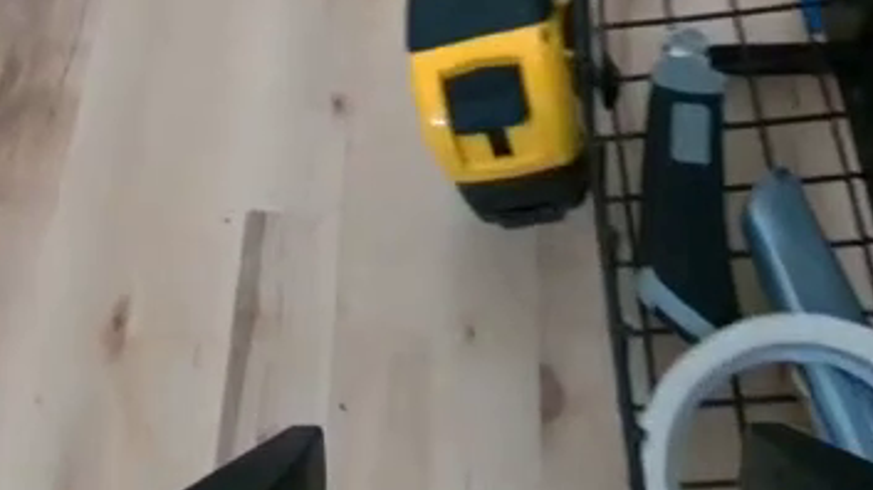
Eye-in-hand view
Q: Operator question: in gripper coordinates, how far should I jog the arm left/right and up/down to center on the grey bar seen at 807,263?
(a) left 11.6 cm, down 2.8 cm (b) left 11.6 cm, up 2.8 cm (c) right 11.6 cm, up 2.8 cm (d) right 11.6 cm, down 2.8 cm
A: (d) right 11.6 cm, down 2.8 cm
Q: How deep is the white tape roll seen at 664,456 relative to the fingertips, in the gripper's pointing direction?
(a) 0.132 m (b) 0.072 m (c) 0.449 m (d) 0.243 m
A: (a) 0.132 m
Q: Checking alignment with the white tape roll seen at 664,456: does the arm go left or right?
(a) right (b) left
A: (a) right
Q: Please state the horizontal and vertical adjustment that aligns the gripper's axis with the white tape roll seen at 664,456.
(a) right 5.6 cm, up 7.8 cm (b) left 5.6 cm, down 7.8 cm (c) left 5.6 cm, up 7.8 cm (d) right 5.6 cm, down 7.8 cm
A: (d) right 5.6 cm, down 7.8 cm
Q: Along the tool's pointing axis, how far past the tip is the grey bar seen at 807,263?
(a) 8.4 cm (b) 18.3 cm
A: (b) 18.3 cm
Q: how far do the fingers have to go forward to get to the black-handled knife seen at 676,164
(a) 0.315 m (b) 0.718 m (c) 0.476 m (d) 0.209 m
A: (d) 0.209 m
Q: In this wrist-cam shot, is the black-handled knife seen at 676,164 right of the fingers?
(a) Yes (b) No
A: (a) Yes
